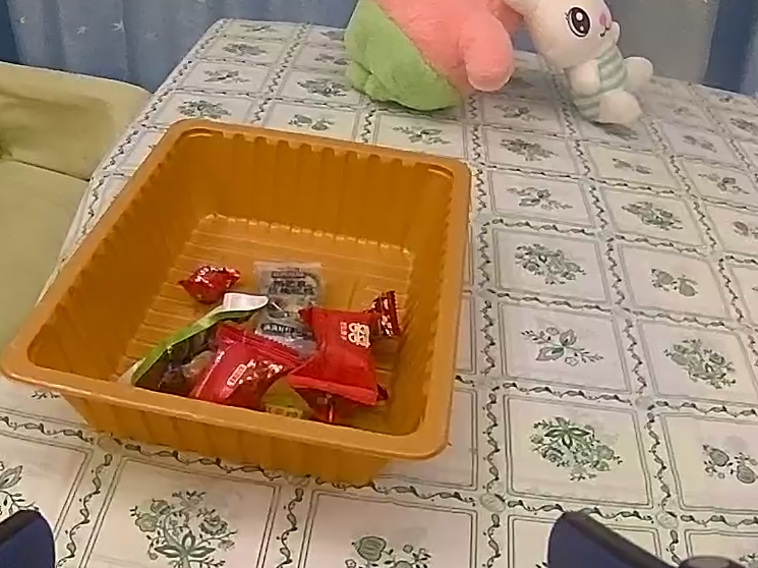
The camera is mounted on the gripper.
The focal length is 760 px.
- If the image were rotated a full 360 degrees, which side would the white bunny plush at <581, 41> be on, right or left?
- Right
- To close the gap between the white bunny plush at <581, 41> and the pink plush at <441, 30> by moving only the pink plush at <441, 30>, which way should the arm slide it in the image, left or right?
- Right
